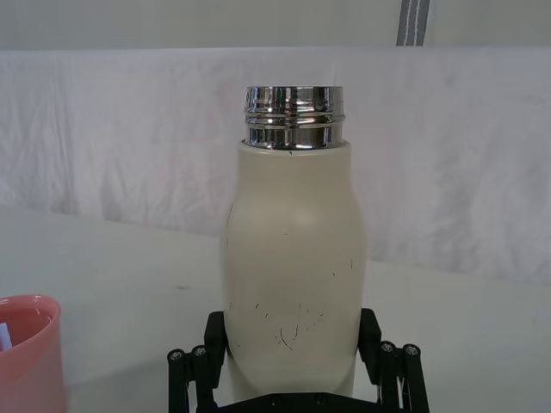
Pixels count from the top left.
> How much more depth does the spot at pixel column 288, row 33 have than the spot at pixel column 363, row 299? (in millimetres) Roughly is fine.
318 mm
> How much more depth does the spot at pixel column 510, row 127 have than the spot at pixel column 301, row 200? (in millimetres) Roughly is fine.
339 mm
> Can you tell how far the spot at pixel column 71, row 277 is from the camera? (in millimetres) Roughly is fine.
438 mm
